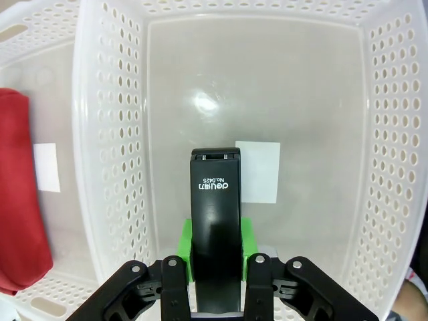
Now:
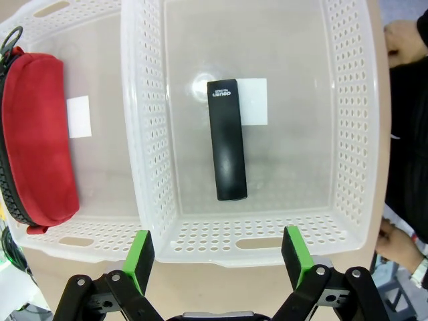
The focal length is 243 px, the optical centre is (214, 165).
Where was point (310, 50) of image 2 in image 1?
[343, 105]
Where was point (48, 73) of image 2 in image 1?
[8, 115]
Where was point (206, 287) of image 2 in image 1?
out of view
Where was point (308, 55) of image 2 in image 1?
[339, 111]
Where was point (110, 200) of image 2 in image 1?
[84, 263]
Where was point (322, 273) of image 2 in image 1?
on the gripper
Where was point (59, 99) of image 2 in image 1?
[22, 147]
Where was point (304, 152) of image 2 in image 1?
[318, 236]
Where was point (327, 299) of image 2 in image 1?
on the gripper
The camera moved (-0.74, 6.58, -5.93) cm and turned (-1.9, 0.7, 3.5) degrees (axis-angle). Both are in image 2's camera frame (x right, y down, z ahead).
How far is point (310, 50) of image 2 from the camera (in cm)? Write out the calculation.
Match in image 1: (343, 105)
Lens distortion: too large to triangulate
Depth ≈ 23.3 cm
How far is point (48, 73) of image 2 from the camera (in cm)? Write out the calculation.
Match in image 1: (8, 115)
Lens distortion: too large to triangulate
Depth ≈ 22.3 cm
